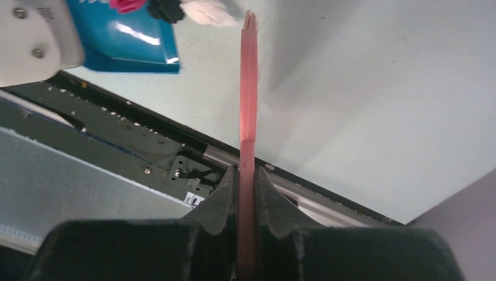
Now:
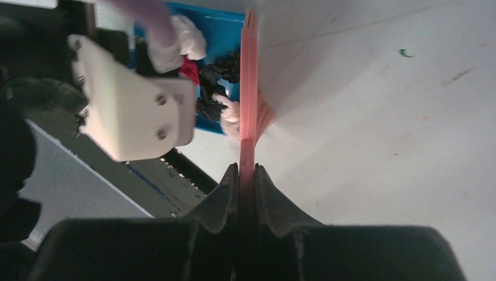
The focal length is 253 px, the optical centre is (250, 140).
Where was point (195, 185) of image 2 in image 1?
[154, 131]
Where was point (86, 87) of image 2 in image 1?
out of view
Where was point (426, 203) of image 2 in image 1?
[370, 66]
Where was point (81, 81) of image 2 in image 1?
out of view
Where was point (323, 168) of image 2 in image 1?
[260, 64]
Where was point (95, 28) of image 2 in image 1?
moved
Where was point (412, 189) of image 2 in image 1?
[352, 55]
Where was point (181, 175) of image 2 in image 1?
[137, 124]
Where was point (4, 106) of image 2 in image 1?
moved
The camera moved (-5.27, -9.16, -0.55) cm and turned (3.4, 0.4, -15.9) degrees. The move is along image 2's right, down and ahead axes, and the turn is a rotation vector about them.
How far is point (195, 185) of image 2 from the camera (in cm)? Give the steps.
Same point in image 1: (154, 131)
Lens distortion: small
With the camera's turn undone = (154, 131) rotated by (-3.4, -0.4, 15.9) degrees = (156, 120)
Shift in y = 120 - 185 = -65 px
Pixels from centre = 120 - 140 = -20 px
Depth = (focal length × move down - pixels from centre × move ahead) / shift = (253 × (-9.16) - (-20) × (-0.55)) / (-65) = (-2317.48 - 11) / (-65) = -2328.48 / (-65) = 35.8 cm
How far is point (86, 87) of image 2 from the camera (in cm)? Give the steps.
Same point in image 1: out of view, so can't triangulate
Estimated depth ≈ 14.8 cm
